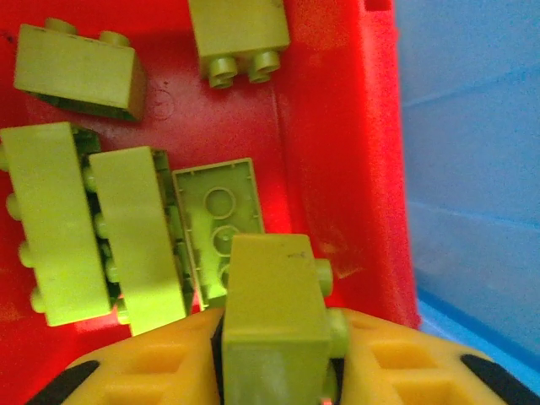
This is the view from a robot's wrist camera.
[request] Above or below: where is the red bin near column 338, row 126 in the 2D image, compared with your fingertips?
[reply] Above
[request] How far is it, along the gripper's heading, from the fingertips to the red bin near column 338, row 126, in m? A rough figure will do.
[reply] 0.02 meters
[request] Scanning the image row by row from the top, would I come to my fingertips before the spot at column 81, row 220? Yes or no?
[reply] No
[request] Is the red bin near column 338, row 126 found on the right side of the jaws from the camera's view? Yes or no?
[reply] Yes
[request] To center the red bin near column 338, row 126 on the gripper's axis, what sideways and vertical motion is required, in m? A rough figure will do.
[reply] 0.02 meters right / 0.05 meters up
